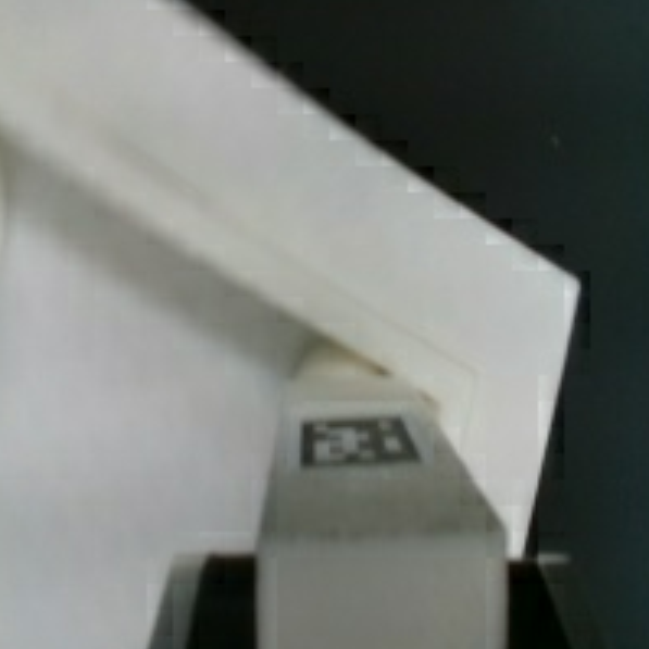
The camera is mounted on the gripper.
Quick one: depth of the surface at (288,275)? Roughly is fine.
Roughly 12 cm.
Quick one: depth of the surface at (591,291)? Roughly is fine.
Roughly 16 cm.
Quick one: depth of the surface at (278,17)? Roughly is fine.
Roughly 14 cm.
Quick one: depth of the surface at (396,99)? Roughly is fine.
Roughly 15 cm.
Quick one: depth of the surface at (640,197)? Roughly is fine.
Roughly 15 cm.
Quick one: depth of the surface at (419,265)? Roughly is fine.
Roughly 12 cm.
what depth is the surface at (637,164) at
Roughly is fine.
Roughly 15 cm.
